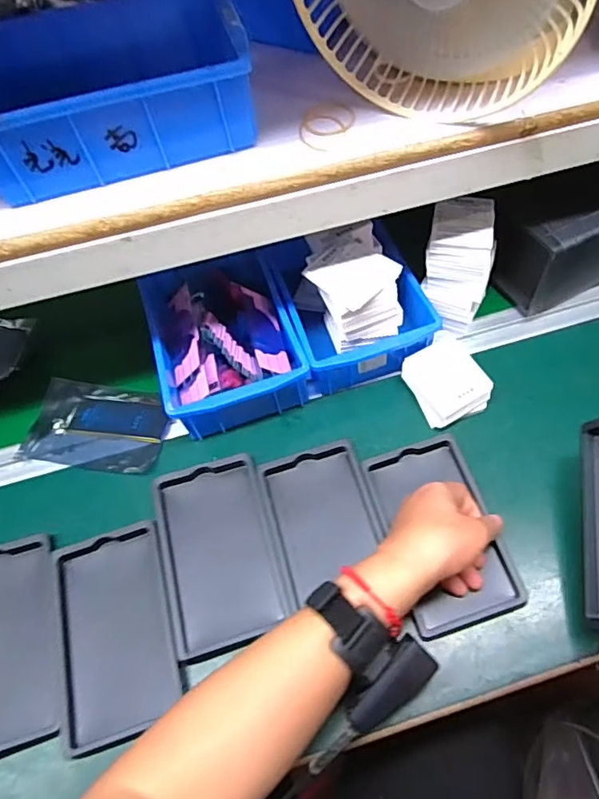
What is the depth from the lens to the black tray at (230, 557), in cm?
47.8
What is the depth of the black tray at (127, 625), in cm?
44.8
